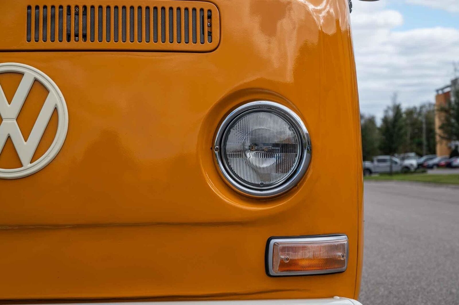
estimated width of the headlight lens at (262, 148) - 0.2 m
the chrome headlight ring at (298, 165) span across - 0.2 m
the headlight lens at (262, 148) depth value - 1.5 m
